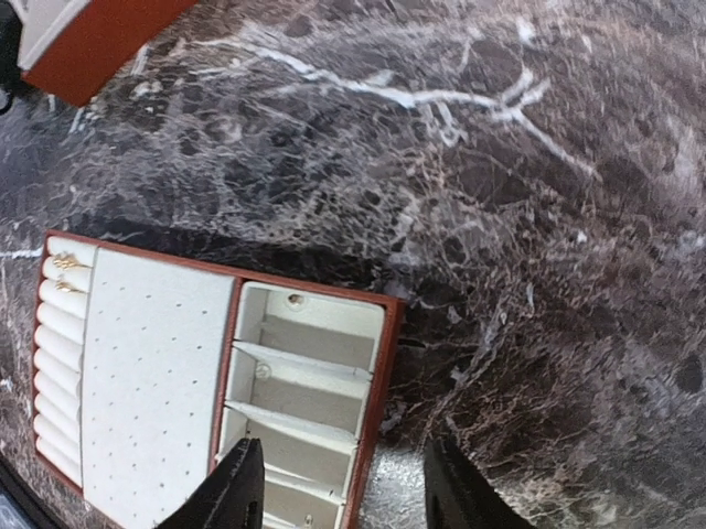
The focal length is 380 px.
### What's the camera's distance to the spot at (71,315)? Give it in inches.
The estimated depth of the spot at (71,315) from the camera is 6.7 in.

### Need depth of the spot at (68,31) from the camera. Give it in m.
From the viewpoint of this photo, the spot at (68,31) is 0.162 m away.

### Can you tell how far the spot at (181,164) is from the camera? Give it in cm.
The camera sees the spot at (181,164) at a depth of 18.3 cm.

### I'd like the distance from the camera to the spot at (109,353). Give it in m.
The spot at (109,353) lies at roughly 0.156 m from the camera.

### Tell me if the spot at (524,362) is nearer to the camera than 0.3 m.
yes

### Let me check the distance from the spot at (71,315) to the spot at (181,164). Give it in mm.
The straight-line distance between the spot at (71,315) and the spot at (181,164) is 104 mm.

